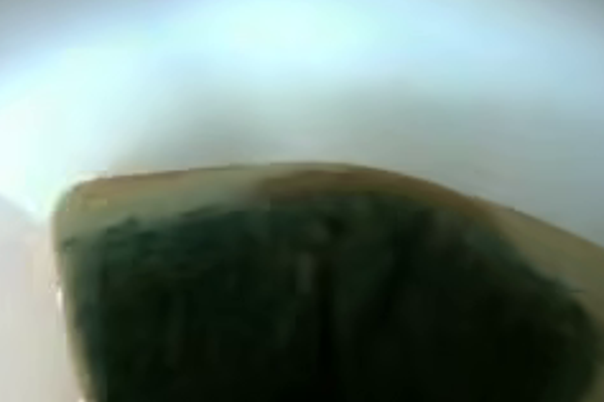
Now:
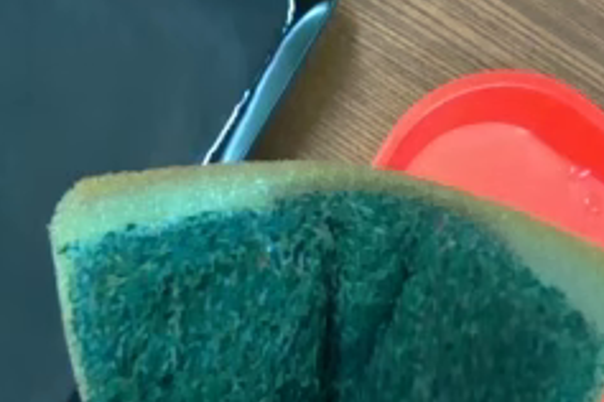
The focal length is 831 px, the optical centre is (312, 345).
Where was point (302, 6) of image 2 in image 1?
out of view
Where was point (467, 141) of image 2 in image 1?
out of view
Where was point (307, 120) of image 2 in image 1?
out of view
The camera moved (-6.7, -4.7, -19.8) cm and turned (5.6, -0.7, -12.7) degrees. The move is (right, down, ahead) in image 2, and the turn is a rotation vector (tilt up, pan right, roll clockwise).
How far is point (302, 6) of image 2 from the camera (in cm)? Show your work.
Match in image 1: out of view, so can't triangulate
Depth by eye ~ 25.9 cm
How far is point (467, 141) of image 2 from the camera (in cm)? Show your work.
Match in image 1: out of view, so can't triangulate
Depth by eye ~ 28.2 cm
